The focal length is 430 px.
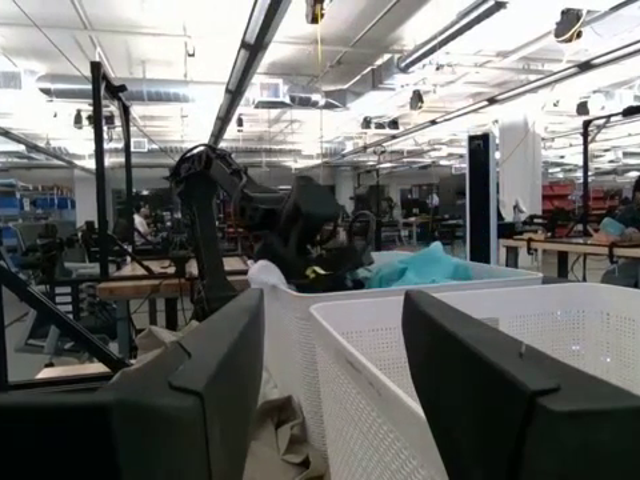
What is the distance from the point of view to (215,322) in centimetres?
8.2

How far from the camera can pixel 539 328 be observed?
41.2cm

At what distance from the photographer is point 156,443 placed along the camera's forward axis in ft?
0.144

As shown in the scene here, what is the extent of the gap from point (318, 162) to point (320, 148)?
0.566 ft

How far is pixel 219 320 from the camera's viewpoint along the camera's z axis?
3.25 inches

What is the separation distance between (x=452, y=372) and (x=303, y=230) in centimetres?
46.2

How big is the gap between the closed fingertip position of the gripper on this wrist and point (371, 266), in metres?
0.474

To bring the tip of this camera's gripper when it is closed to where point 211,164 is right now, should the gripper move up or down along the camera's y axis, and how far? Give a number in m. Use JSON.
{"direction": "up", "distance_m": 0.143}

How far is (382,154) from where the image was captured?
18.277 ft

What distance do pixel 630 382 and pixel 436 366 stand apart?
393 millimetres

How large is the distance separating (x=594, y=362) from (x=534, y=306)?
0.074 m

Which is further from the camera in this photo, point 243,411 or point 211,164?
point 211,164

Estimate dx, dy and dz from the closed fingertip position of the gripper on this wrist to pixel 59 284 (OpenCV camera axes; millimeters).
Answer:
(-1347, 212, 2004)

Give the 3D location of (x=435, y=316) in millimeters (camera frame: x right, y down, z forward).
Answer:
(23, 15, 88)

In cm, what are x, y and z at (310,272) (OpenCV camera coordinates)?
(-1.4, 4.0, 53.6)

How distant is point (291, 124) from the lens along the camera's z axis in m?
5.426

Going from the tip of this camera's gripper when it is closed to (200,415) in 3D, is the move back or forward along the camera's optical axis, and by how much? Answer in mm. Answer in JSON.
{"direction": "back", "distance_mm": 52}

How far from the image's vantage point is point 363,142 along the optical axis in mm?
5577

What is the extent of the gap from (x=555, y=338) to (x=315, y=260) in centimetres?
26.7

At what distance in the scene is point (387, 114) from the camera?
18.185 ft

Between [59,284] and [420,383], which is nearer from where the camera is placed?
[420,383]

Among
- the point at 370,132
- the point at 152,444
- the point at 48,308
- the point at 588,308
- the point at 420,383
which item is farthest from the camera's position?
the point at 370,132

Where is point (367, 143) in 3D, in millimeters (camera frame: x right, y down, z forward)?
(593, -1239, 5555)

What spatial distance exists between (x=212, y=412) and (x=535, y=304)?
0.409 meters

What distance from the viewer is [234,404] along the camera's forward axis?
0.077 meters

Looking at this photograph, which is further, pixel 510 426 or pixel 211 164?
pixel 211 164

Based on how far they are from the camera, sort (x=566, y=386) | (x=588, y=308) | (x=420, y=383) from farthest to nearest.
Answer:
(x=588, y=308), (x=420, y=383), (x=566, y=386)
